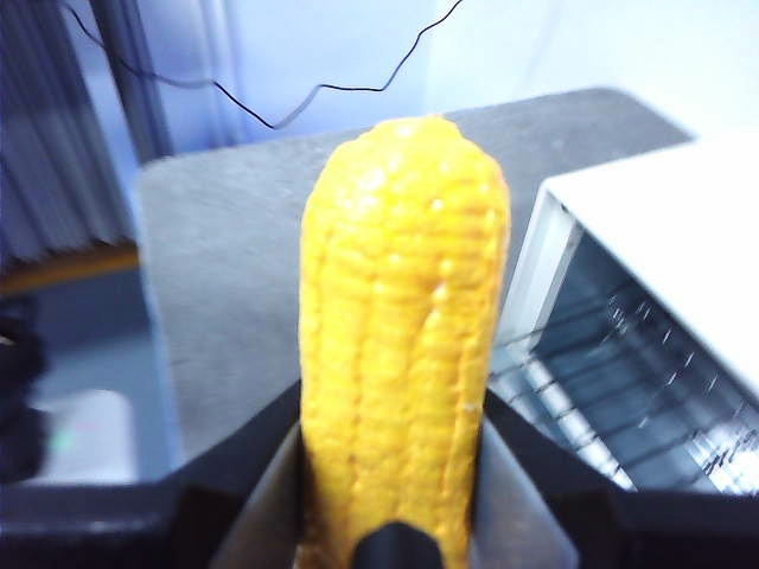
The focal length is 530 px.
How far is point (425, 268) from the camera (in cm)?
8.5
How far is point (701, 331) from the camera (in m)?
0.269
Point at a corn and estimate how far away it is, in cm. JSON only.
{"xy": [404, 237], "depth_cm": 8.4}
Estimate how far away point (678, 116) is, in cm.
81.2
